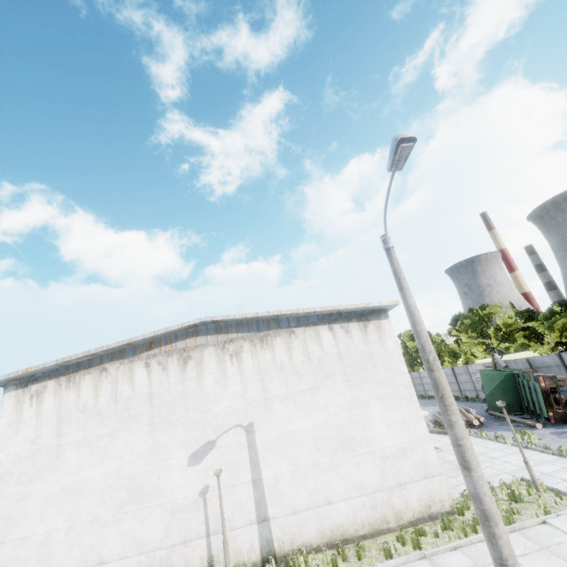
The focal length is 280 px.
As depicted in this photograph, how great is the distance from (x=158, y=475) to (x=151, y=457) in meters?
0.67

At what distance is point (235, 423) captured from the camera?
11242 millimetres

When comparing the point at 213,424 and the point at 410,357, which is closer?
the point at 213,424

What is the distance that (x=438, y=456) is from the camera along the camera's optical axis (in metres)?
16.7

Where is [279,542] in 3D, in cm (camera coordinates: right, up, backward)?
(-14, -910, -995)

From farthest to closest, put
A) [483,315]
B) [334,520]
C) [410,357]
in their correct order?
[410,357]
[483,315]
[334,520]

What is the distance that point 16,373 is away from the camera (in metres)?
11.1

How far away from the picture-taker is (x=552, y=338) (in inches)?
940

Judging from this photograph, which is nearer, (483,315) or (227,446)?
(227,446)

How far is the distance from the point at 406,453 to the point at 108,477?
444 inches

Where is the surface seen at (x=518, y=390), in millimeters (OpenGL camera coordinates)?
(18733, -8502, -22578)

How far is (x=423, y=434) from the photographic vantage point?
11305 millimetres

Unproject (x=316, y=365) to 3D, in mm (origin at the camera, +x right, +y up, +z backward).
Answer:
(1420, -3503, -12117)

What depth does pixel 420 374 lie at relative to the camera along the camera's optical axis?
4353 cm

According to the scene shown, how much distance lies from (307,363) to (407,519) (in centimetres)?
648

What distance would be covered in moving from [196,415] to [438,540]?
9250 mm

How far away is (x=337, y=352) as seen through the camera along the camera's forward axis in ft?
40.5

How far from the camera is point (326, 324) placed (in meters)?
12.8

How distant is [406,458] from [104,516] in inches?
442

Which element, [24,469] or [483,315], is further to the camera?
[483,315]

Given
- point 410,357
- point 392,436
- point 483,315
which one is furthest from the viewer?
point 410,357

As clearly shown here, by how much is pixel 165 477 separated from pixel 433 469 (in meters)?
10.2

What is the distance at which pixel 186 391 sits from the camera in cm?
1160
